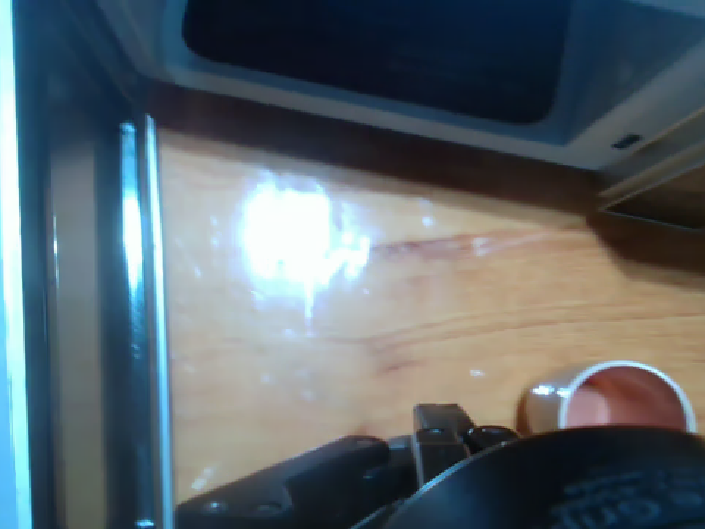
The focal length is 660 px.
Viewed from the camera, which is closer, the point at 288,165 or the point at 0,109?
the point at 0,109

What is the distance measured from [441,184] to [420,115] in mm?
72

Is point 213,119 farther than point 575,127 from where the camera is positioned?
Yes

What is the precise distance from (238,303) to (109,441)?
0.151 metres

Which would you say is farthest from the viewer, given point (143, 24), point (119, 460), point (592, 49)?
point (592, 49)

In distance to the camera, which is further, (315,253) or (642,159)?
(315,253)

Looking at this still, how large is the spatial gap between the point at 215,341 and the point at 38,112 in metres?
0.270

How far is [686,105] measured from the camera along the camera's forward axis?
381 mm

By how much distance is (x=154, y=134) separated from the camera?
50.3 cm

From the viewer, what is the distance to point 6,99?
23.7 centimetres

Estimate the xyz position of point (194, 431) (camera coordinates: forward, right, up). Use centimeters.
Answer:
(48.9, -11.7, -12.4)

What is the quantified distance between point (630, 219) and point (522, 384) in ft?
0.517

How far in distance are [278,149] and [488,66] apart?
168 millimetres

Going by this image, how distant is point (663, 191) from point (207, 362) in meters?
0.336

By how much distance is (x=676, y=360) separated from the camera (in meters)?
0.529

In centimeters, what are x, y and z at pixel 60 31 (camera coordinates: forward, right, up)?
(32.4, -14.4, 11.5)

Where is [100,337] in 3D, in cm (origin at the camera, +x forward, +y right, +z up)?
(37.8, -14.5, -4.2)

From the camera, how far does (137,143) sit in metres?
0.458

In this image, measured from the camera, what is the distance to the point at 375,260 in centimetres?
51.7

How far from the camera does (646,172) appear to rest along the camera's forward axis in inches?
17.20

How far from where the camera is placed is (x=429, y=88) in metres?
0.477

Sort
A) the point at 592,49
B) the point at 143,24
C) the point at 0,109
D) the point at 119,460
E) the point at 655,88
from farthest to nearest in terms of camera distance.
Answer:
the point at 592,49, the point at 143,24, the point at 119,460, the point at 655,88, the point at 0,109

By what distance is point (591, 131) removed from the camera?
17.46 inches
